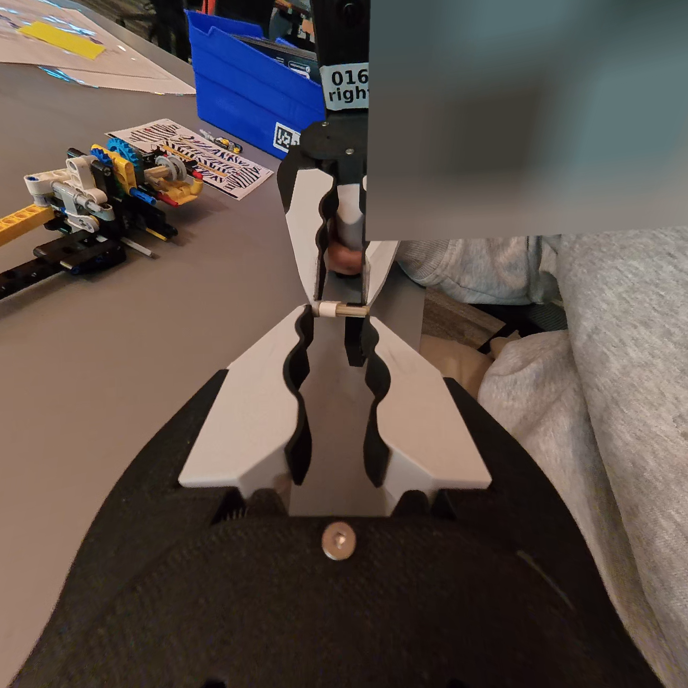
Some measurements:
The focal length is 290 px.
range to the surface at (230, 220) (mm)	289
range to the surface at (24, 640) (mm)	97
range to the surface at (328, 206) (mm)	184
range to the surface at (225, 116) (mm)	401
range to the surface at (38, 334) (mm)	158
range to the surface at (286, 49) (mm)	382
